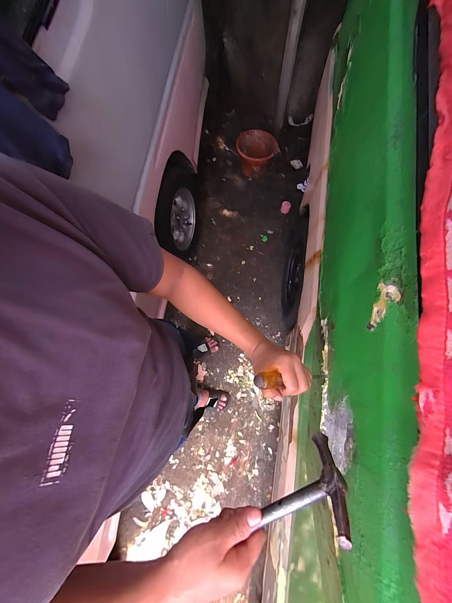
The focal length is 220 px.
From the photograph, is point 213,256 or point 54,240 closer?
point 54,240

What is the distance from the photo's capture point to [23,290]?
16.9cm

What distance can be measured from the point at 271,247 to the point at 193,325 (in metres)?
0.696

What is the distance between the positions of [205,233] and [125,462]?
135.5cm

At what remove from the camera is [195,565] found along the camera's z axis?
254mm

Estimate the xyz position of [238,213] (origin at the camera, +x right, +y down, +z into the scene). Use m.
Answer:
(0.085, -0.598, 1.449)

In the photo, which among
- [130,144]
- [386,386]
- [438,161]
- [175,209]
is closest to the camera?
[438,161]

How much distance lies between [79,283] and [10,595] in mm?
202

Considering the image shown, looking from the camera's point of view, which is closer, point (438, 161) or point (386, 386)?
point (438, 161)

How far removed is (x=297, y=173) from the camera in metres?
1.460

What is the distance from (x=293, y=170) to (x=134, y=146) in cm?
102.0

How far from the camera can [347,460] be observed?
37.2cm

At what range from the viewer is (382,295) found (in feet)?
1.079

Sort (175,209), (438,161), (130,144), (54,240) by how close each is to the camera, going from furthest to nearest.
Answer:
(130,144)
(175,209)
(438,161)
(54,240)

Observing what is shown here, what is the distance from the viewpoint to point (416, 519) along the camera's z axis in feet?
0.743

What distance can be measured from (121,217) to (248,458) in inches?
52.15

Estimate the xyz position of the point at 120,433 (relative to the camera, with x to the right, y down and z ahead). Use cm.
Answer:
(-10.2, 12.5, 22.6)

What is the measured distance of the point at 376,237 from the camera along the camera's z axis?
360mm

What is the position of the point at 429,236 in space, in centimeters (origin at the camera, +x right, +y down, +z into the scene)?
(23.2, -7.6, 23.9)

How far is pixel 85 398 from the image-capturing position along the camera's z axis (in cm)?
20.2

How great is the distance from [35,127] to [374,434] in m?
0.766

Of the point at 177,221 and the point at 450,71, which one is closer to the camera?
the point at 450,71

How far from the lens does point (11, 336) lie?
0.520 feet
